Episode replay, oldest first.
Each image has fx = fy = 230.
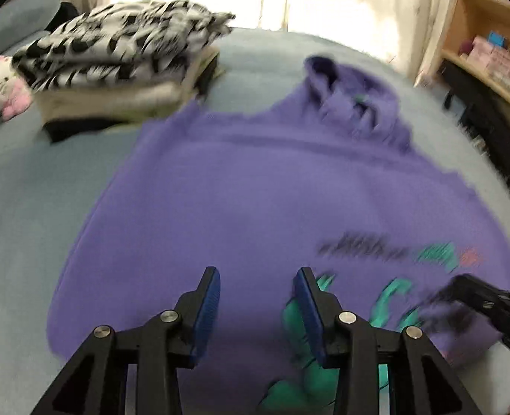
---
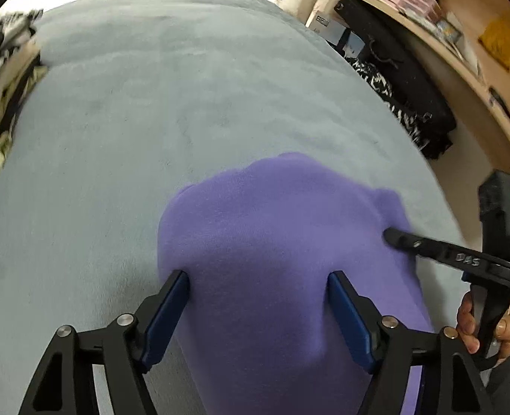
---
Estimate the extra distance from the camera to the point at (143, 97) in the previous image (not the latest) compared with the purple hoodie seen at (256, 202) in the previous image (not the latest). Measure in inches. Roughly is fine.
3

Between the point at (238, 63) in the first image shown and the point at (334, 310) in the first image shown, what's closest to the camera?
point at (334, 310) in the first image shown

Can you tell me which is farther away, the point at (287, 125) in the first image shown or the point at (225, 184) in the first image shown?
point at (287, 125) in the first image shown

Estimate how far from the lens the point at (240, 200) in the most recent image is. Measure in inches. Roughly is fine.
5

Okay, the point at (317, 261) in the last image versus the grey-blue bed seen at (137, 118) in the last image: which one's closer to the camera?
point at (317, 261) in the last image

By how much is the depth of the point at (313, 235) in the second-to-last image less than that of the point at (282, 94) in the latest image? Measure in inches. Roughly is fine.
7

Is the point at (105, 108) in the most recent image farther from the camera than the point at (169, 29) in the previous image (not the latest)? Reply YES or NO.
YES

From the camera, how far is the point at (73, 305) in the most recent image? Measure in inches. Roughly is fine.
5

